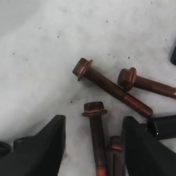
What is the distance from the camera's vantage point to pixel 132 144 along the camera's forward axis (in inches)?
4.02

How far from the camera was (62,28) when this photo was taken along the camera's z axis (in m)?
0.157

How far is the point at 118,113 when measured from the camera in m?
0.153

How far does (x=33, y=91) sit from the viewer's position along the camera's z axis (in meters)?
0.148

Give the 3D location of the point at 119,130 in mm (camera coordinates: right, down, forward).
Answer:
(26, 35, 152)

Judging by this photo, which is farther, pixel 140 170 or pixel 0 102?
pixel 0 102

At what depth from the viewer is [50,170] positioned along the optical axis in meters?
0.096

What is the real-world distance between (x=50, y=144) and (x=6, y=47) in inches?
3.83

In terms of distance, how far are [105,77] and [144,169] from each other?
86 millimetres

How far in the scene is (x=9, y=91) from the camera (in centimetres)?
14.6

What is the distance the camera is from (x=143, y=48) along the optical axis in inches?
6.39

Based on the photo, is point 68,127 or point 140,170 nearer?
point 140,170

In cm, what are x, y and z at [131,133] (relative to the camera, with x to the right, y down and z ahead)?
(2.5, 2.6, 10.5)

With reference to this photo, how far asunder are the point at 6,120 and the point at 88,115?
0.208 feet

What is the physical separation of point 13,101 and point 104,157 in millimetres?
83

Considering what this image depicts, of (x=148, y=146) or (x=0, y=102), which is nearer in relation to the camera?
(x=148, y=146)

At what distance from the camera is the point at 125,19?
164 mm
